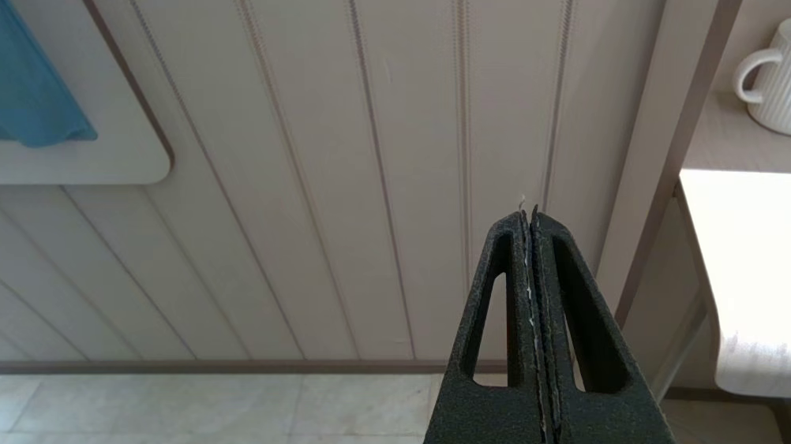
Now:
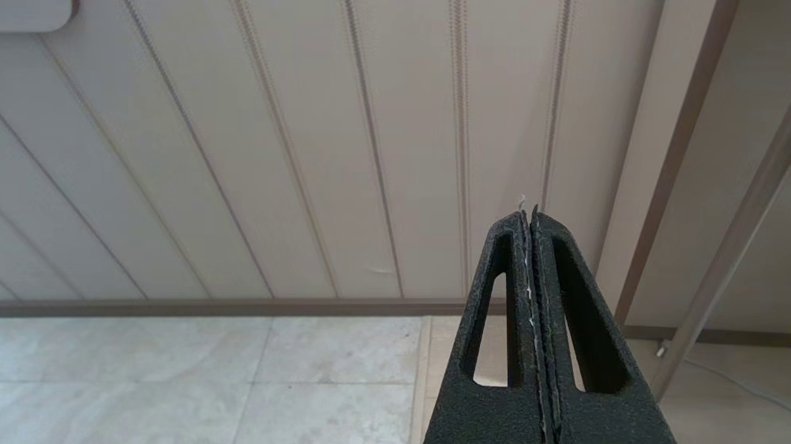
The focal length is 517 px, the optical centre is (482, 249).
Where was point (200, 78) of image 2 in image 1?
[259, 209]
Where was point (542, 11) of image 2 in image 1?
[530, 168]
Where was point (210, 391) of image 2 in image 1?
[253, 442]
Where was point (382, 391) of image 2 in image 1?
[398, 442]
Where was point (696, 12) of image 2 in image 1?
[638, 207]
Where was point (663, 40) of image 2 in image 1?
[621, 199]
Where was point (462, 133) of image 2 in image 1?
[466, 245]
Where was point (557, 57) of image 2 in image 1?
[542, 196]
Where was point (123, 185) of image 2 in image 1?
[188, 279]
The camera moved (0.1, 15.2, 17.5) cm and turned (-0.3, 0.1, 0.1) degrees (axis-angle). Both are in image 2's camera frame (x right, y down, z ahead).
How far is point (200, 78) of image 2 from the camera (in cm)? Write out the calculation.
Match in image 1: (259, 209)
Lens distortion: small
Corrected for the turn = (259, 209) rotated by (0.3, -0.1, -0.1) degrees = (258, 207)
Shift in y = 207 − 78 = 129 px
Pixels from centre = 207 − 249 = -42 px
Depth = (focal length × move down − pixels from centre × move ahead) ÷ shift = (517 × 15.2 − (-42) × 17.5) ÷ 129 = (7858.4 − (-735)) ÷ 129 = 8593.4 ÷ 129 = 66.6 cm
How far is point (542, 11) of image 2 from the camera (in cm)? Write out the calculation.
Match in image 1: (530, 168)
Lens distortion: small
Corrected for the turn = (530, 168) rotated by (0.3, -0.1, -0.1) degrees = (529, 165)
Shift in y = 165 − 11 = 154 px
Pixels from centre = 165 − 249 = -84 px
Depth = (focal length × move down − pixels from centre × move ahead) ÷ shift = (517 × 15.2 − (-84) × 17.5) ÷ 154 = (7858.4 − (-1470)) ÷ 154 = 9328.4 ÷ 154 = 60.6 cm
